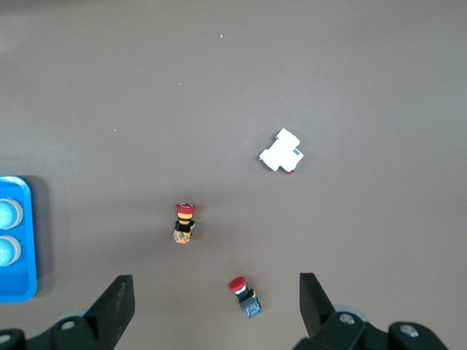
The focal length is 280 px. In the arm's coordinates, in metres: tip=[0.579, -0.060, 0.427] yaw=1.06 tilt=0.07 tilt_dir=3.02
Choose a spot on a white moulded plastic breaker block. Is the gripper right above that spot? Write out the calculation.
White moulded plastic breaker block: at (282, 154)
Going straight down, the gripper lands at: (234, 194)
Error right in the image: about 0.097 m
Error up in the image: about 0.082 m
Image right, in the arm's axes = (cos(yaw), sin(yaw)) = (cos(1.06), sin(1.06)) = (0.489, 0.872)
Image up, in the arm's axes = (-sin(yaw), cos(yaw)) = (-0.872, 0.489)
Move = error right * image right + error up * image up = 0.097 * (0.489, 0.872) + 0.082 * (-0.872, 0.489) = (-0.024, 0.125) m
Target = tip + move = (0.579, -0.060) + (-0.024, 0.125) = (0.555, 0.065) m
Length of the move = sqrt((-0.024)^2 + 0.125^2) = 0.127 m
Lined up (within 0.02 m)? 0.127 >= 0.02, so no
